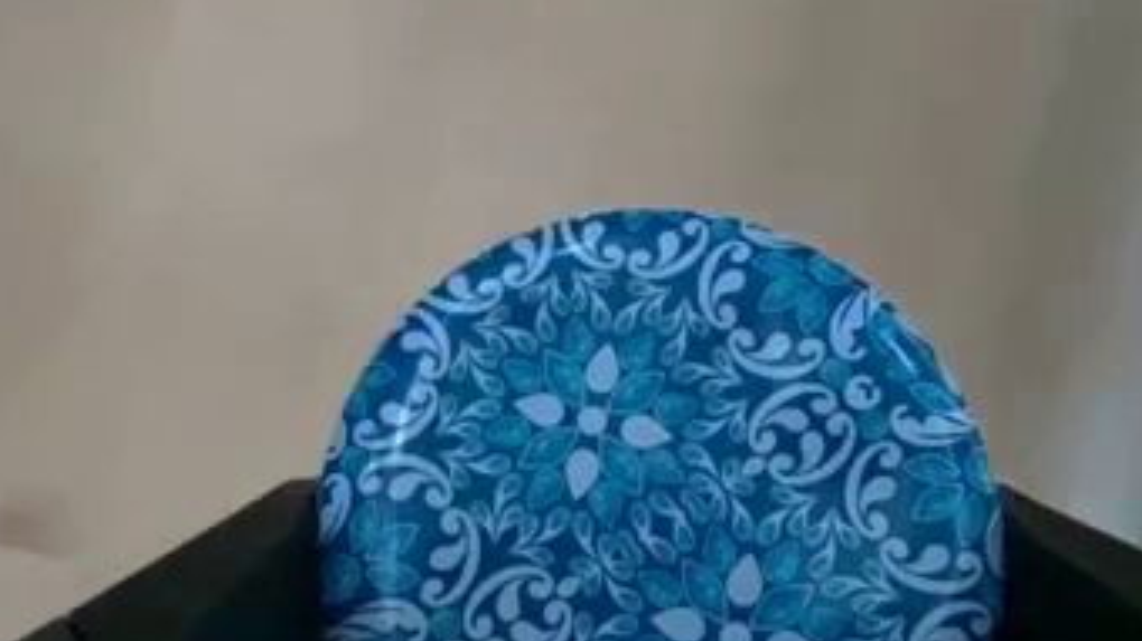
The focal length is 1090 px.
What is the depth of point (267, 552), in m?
0.09
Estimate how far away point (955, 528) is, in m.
0.09
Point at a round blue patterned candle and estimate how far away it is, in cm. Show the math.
Location: (666, 575)
Endpoints: (324, 560), (999, 560)
Size in pixels = 999 - 324 = 675 px
Physical size ~ 5.9 cm
Depth = focal length * physical size / size in pixels = 1090 * 5.9 / 675 = 9.5 cm
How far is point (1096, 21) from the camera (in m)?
0.32
